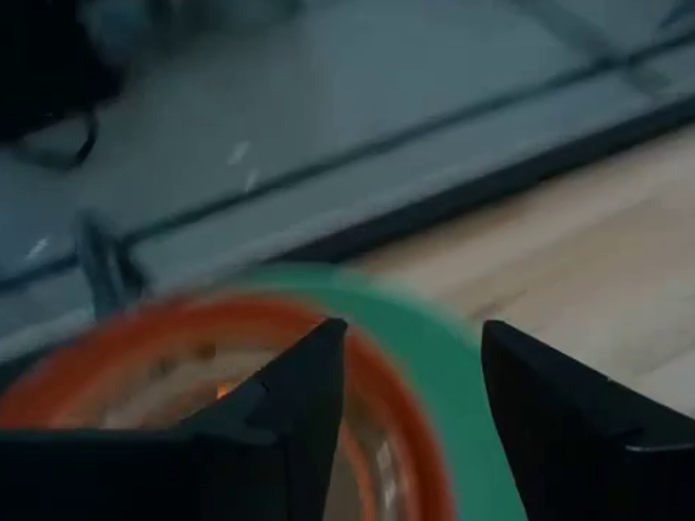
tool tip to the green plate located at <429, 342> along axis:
7.2 centimeters.
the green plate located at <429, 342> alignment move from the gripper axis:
Right 1.0 centimeters, then down 3.9 centimeters.
